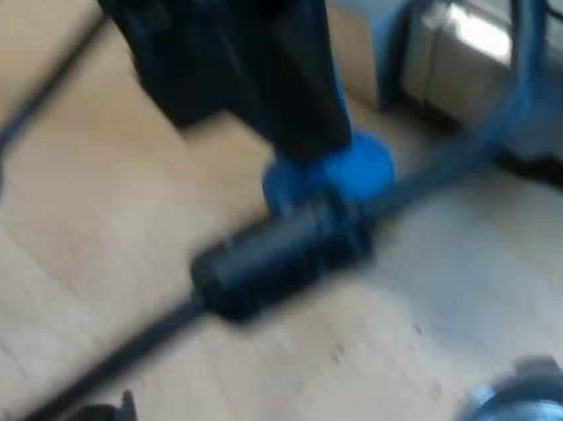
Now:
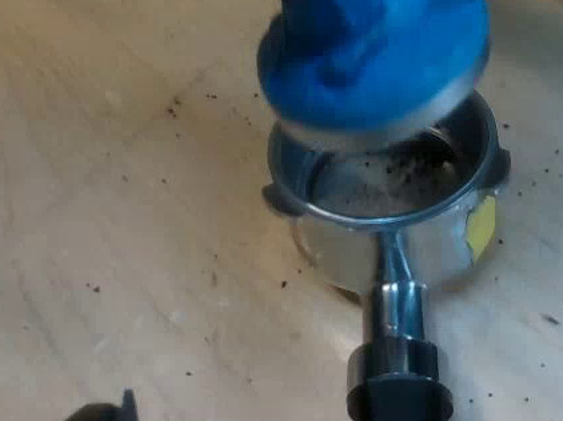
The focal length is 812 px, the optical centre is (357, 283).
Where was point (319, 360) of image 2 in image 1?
out of view
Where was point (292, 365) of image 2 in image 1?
out of view
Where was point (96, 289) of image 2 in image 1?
out of view
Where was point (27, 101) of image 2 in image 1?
[205, 336]
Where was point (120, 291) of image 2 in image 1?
out of view
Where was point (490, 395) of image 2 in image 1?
out of view
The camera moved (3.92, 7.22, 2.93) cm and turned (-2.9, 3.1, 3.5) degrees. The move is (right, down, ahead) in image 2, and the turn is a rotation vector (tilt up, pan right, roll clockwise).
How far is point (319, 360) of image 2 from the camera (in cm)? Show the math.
Same point in image 1: out of view, so can't triangulate
Estimated depth ≈ 22.2 cm
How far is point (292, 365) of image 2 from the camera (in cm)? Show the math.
Same point in image 1: out of view, so can't triangulate
Estimated depth ≈ 22.2 cm
